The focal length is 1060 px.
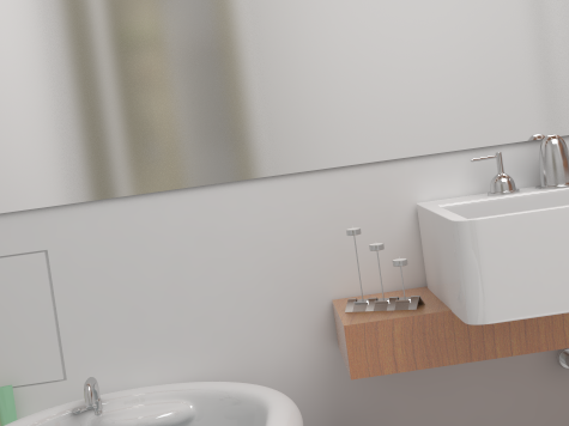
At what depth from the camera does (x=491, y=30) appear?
2.66 m

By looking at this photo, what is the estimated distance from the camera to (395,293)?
267cm

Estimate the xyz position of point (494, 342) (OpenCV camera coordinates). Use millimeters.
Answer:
(467, 289, 2369)

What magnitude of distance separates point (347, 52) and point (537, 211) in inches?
28.8

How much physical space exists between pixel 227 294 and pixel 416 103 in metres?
0.68

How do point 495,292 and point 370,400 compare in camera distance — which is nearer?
point 495,292

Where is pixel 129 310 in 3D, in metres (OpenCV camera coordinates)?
(-0.39, 0.25, 2.70)

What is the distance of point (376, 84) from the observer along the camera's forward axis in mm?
2665

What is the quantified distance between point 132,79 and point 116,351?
69 cm

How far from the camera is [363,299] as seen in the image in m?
2.53

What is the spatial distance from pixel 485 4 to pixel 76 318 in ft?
4.28

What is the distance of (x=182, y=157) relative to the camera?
2.67 meters

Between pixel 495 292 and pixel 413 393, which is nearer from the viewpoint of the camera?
pixel 495 292

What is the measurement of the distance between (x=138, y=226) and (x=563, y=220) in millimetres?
1075

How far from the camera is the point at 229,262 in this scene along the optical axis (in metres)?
2.70

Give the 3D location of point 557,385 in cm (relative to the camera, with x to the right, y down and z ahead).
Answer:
(71, 45, 275)

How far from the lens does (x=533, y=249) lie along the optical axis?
85.2 inches

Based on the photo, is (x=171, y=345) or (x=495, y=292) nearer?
(x=495, y=292)

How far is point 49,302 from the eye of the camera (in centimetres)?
270

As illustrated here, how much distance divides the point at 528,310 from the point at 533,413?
0.68 meters

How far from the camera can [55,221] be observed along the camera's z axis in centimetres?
268
